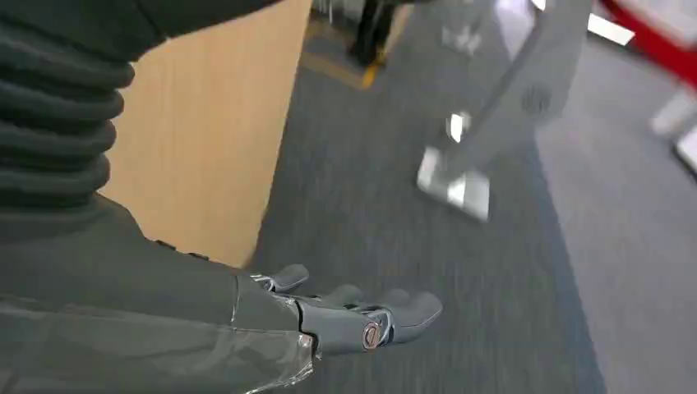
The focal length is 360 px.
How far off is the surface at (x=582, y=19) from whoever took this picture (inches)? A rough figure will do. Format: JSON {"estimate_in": 39}
